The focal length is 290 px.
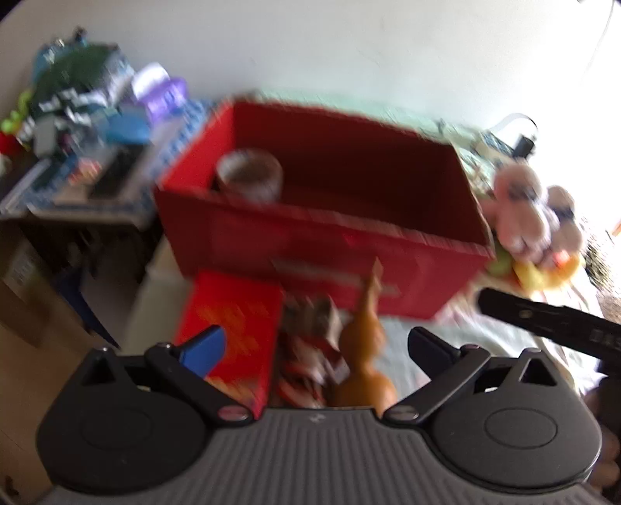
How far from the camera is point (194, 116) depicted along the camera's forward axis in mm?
529

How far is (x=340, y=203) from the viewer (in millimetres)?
400

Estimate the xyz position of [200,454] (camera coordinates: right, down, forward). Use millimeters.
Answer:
(-24, 39, 44)

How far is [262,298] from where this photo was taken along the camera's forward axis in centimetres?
24.4

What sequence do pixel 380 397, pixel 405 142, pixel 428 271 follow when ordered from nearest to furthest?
pixel 380 397, pixel 428 271, pixel 405 142

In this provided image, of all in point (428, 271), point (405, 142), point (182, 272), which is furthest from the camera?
point (405, 142)

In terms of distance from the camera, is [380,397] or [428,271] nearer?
[380,397]

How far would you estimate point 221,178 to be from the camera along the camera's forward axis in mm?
309

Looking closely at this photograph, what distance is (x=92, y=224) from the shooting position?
34.6 cm

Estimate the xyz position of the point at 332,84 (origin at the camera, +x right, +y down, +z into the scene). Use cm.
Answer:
(2.9, -43.3, 63.0)

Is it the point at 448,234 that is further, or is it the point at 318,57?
the point at 318,57

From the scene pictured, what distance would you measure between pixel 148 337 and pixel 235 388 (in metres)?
0.126

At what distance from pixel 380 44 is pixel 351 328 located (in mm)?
652

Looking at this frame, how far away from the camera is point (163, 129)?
1.593 feet

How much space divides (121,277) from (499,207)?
93.2 centimetres

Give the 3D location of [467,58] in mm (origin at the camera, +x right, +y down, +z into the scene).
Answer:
(365, -499, 523)

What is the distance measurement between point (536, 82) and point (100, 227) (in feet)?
3.444

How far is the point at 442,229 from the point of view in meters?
0.325

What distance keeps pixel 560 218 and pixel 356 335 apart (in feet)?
1.121

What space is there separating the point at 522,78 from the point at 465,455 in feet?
2.891

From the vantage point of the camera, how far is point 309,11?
47.5 cm

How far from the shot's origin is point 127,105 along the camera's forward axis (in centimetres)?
45.2

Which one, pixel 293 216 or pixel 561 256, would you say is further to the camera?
pixel 561 256
